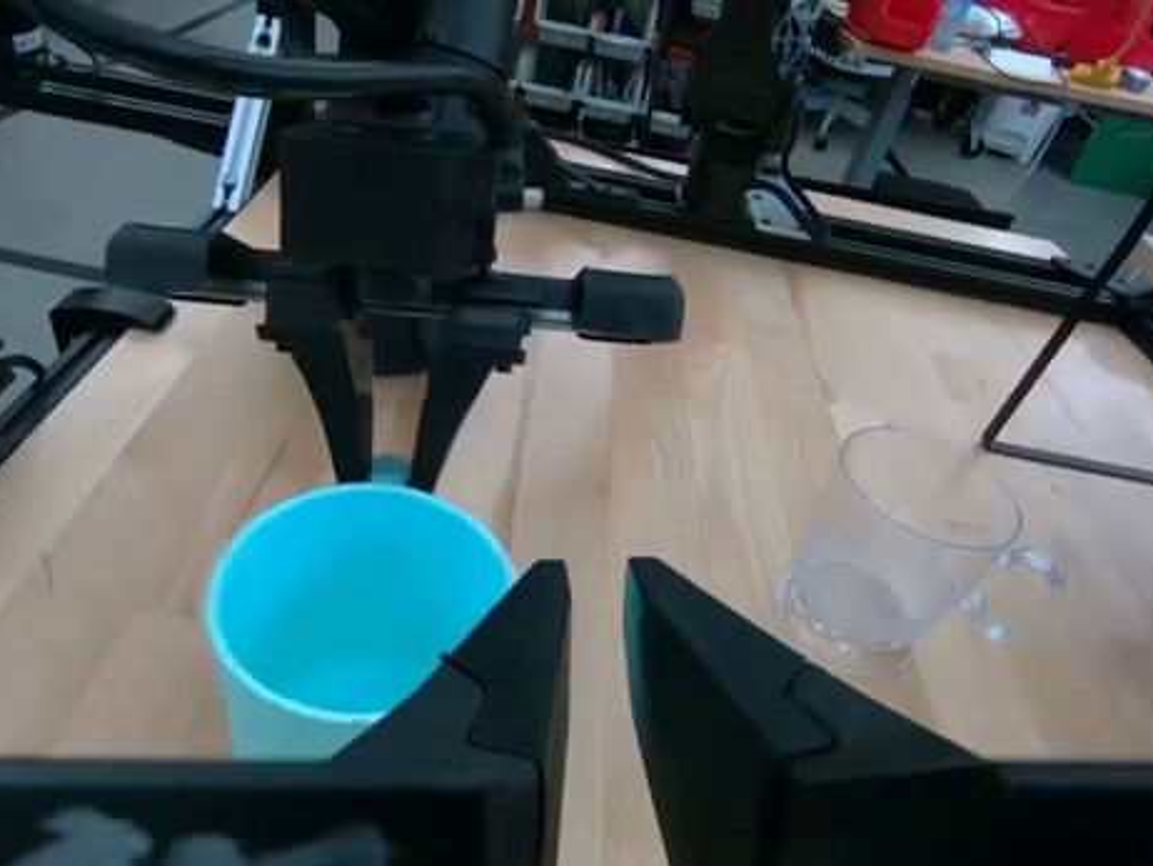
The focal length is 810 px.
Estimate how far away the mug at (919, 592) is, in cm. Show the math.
Physical size ≈ 10.1 cm
Opposite edges: (886, 670), (975, 461)
Size in pixels = √((975 − 886)² + (670 − 461)²) = 227 px
Distance = focal length × physical size / size in pixels = 810 × 10.1 / 227 = 36.0 cm
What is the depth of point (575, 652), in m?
0.331
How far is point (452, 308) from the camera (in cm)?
25.9
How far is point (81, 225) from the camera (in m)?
2.126
